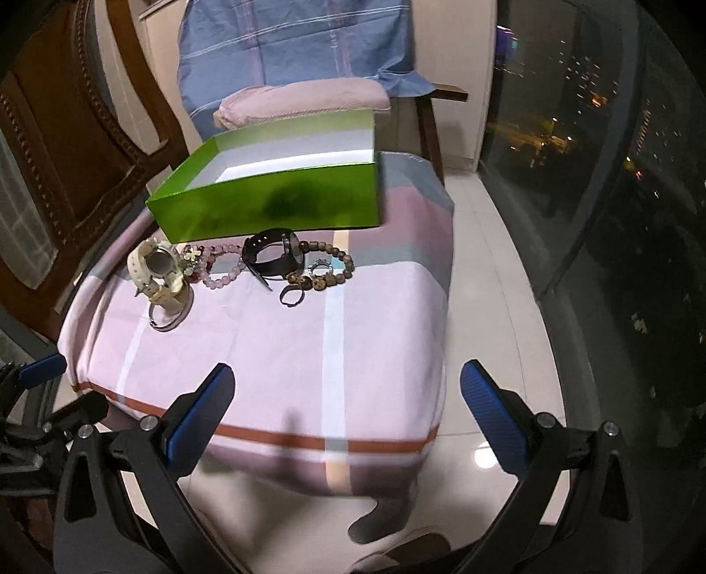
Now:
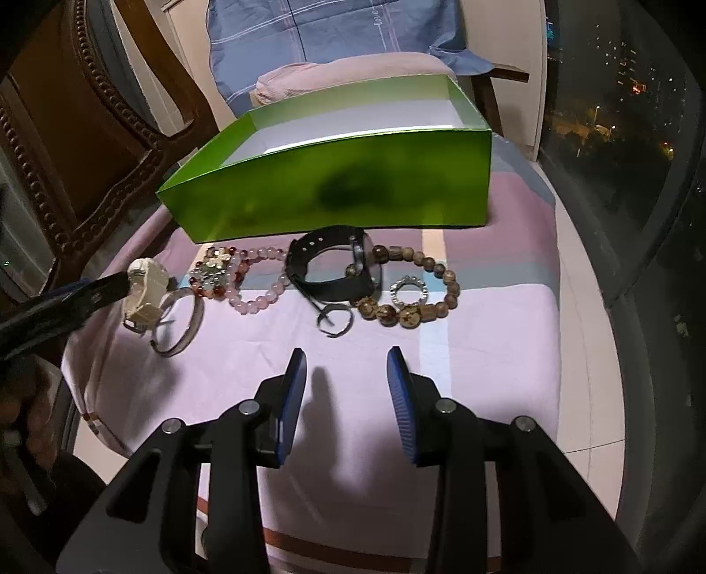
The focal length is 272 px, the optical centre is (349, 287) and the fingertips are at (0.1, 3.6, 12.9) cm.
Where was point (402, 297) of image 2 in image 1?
[316, 272]
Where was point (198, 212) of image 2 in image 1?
[175, 218]
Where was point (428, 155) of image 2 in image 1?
[340, 181]
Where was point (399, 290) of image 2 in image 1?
[314, 268]
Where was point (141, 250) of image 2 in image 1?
[128, 246]
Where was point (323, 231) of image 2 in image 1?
[267, 232]
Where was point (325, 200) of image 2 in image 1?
[269, 210]
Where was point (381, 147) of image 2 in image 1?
[305, 176]
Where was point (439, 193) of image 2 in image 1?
[349, 205]
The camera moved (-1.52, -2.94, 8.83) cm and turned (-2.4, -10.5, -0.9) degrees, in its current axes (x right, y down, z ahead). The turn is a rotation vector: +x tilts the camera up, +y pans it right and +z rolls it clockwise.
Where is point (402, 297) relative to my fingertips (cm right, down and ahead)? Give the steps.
In image 1: (316, 272)
Lens distortion: small
Corrected for the turn = (316, 272) rotated by (2.4, 10.5, 0.9) degrees = (366, 260)
Shift in y = 260 - 297 = -37 px
Pixels from centre = 260 - 287 = -27 px
Depth = (focal length * move down - pixels from centre * move ahead) / shift = (272 * (-2.94) - (-27) * 8.83) / (-37) = (-799.68 - (-238.41)) / (-37) = -561.27 / (-37) = 15.2 cm
Right of the camera = (x - centre x) * depth / focal length = (402 - 349) * 15.2 / 272 = 3.0 cm
Down from the camera = (y - centre y) * depth / focal length = (297 - 287) * 15.2 / 272 = 0.6 cm
From the fingertips = (right, down, depth) - fingertips = (3.0, 0.6, 15.2) - (0.1, 3.6, 12.9) = (2.9, -3.0, 2.3) cm
Between the fingers? no
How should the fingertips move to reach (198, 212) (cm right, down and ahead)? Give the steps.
In image 1: (175, 218)
Lens distortion: too large to triangulate
Estimated depth ~ 20.9 cm
Right of the camera ~ -13.4 cm
Down from the camera ~ -6.7 cm
From the fingertips = (right, down, depth) - fingertips = (-13.4, -6.7, 20.9) - (0.1, 3.6, 12.9) = (-13.5, -10.3, 8.0) cm
Between the fingers? no
